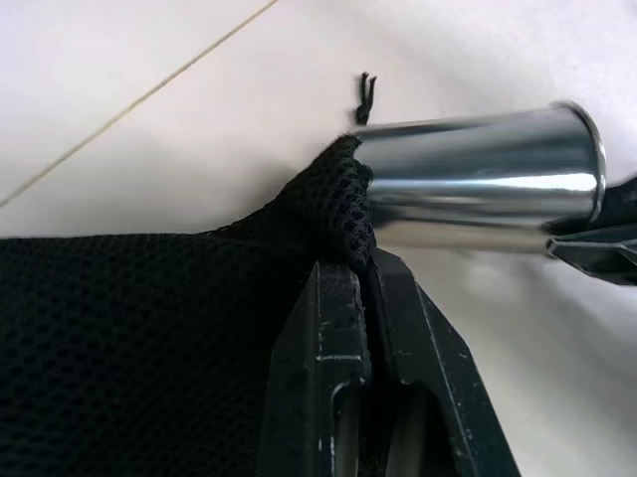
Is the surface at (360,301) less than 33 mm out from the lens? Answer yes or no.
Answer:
No
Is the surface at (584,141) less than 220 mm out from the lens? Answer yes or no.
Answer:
Yes
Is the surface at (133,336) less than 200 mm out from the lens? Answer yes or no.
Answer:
Yes
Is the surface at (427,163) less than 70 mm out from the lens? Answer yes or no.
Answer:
No
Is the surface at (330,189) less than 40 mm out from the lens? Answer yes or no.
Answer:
No
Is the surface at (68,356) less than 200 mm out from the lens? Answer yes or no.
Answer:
Yes
